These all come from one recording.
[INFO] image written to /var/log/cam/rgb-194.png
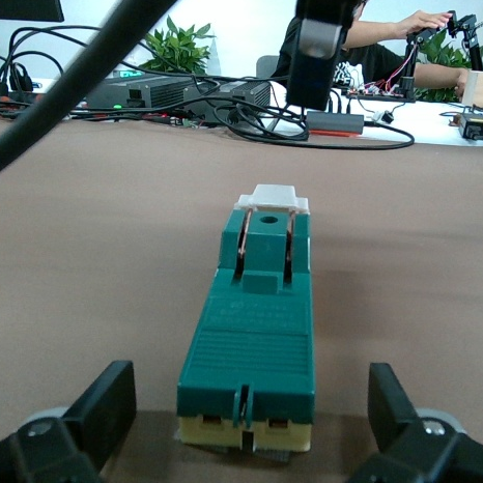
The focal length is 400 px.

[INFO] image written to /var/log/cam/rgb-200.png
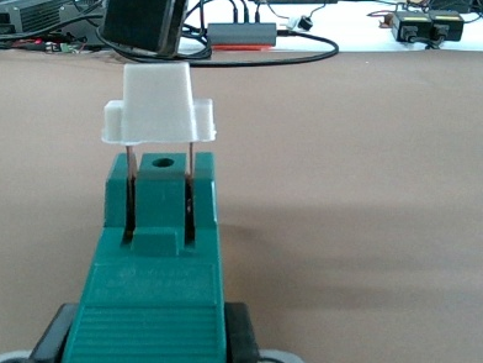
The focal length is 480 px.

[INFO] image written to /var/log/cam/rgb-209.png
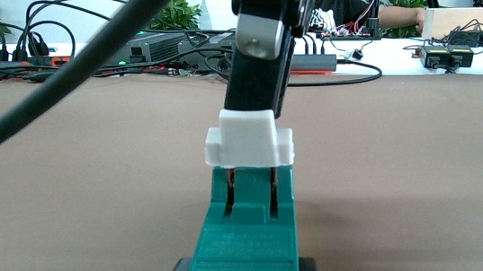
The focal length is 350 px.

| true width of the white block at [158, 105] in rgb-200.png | 37 millimeters |
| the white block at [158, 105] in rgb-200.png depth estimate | 163 millimeters |
